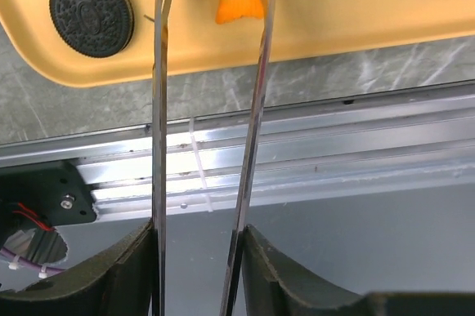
To bring the yellow tray @ (x=315, y=23) to the orange fish-shaped cookie @ (x=235, y=5), is the motion to the right or to the left in the image?
Left.
Taking the black round cookie @ (x=94, y=21) as the reference point, is the yellow tray @ (x=315, y=23) to the right or to the left in the picture?
Right.
would the gripper's fingertips end up beyond the yellow tray @ (x=315, y=23) after going 20 cm forward?
Yep.
